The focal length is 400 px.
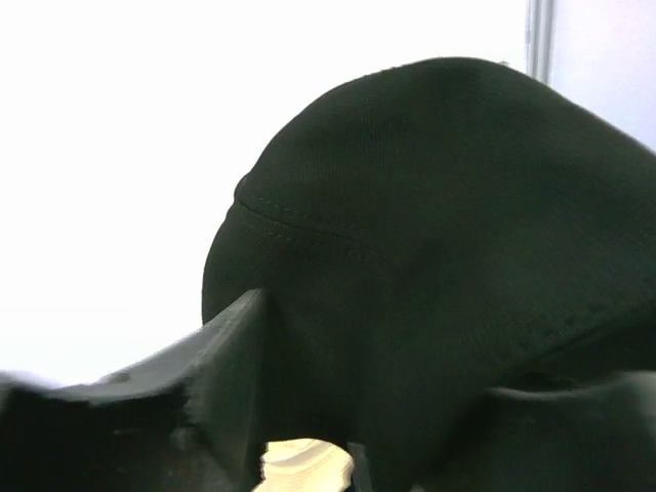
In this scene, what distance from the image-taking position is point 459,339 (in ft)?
0.27

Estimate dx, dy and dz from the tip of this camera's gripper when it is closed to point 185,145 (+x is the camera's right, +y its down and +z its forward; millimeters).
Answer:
(-179, -141, 334)

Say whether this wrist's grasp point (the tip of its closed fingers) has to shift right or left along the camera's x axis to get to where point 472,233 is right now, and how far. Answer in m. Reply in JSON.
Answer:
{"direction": "right", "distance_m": 0.034}

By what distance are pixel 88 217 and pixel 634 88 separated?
839 millimetres

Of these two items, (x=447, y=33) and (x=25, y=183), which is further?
(x=447, y=33)

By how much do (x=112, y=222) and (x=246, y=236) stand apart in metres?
0.43

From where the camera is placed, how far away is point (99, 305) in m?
0.52

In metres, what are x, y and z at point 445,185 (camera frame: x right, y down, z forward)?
(0.027, -0.015, 0.098)

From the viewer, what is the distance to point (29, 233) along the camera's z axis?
1.457 ft

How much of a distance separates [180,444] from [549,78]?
896mm

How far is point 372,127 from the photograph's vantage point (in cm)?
10.7

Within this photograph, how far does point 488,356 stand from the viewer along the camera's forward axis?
0.08 metres

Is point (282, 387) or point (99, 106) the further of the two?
point (99, 106)

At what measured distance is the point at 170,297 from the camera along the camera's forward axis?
559mm

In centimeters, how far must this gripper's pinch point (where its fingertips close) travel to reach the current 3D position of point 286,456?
37.8

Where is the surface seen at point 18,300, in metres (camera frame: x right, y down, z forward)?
(-0.375, 0.066, 0.470)

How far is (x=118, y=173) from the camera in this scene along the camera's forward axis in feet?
1.51

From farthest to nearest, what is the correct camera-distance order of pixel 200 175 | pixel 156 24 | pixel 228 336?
pixel 200 175
pixel 156 24
pixel 228 336

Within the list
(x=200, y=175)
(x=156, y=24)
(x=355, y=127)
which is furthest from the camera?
(x=200, y=175)

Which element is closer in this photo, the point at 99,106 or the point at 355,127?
the point at 355,127

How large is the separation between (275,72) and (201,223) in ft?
0.72

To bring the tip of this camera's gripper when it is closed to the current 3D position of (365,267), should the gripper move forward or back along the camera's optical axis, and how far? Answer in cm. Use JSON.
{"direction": "back", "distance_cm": 3.9}

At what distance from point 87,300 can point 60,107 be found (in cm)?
23.8

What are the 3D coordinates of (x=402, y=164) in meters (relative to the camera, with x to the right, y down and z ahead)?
(0.018, -0.021, 0.104)

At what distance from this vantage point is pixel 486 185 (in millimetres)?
92

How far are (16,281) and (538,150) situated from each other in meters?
0.56

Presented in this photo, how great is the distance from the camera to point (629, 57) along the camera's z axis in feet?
2.10
